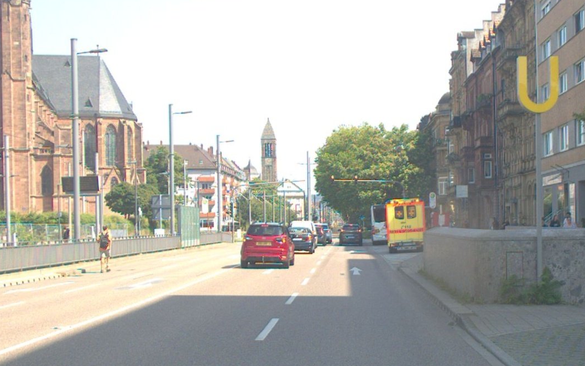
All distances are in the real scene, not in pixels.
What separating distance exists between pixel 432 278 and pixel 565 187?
33.1m

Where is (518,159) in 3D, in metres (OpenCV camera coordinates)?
(17.32, -1.77, 67.63)

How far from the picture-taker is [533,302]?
16.5 meters

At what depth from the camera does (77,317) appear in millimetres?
15682

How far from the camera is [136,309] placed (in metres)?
16.8

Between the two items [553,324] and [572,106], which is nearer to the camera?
[553,324]

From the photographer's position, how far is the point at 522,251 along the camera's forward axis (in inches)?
656

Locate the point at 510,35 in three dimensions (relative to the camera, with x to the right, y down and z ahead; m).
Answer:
(18.03, -11.56, 73.15)

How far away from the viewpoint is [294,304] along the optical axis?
17729 millimetres

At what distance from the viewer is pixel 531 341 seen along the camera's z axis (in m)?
11.6

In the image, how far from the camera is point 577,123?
5199 cm

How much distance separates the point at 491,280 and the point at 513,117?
52.3 metres

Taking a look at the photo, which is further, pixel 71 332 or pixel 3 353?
pixel 71 332

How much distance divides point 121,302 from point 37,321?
3.60 meters

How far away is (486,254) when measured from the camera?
16673 mm

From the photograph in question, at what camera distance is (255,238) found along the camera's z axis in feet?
105

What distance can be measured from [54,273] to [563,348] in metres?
25.0

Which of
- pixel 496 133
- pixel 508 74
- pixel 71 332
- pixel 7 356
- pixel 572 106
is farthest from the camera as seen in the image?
pixel 496 133

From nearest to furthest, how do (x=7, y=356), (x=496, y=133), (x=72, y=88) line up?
1. (x=7, y=356)
2. (x=72, y=88)
3. (x=496, y=133)

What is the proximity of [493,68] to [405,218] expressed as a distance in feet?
116

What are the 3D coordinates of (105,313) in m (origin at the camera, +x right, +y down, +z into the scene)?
(-3.35, 2.23, 16.21)

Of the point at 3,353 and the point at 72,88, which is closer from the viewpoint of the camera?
the point at 3,353

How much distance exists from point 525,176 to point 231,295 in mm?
49848
